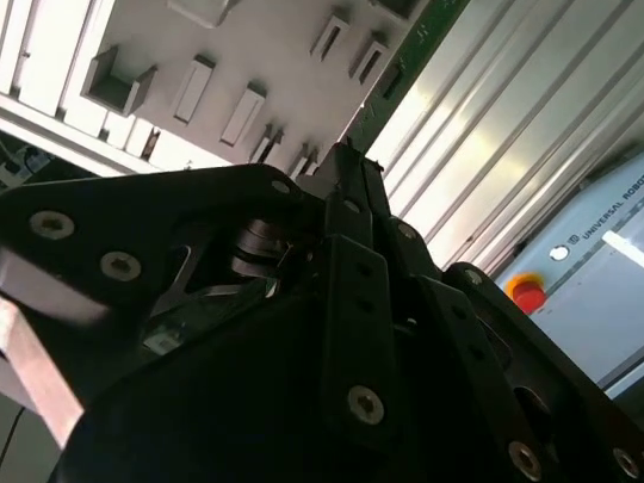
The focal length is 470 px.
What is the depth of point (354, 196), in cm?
13.4
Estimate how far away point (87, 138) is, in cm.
42.5
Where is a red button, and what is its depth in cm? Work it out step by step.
Location: (530, 297)
Edges: (517, 284), (540, 307)
Apparent span = sqrt((540 - 517)**2 + (307 - 284)**2) = 33 px
Actual span ~ 3.0 cm
Depth = focal length * actual span / apparent span = 470 * 3.0 / 33 = 42.7 cm
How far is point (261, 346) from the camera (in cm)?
7.5
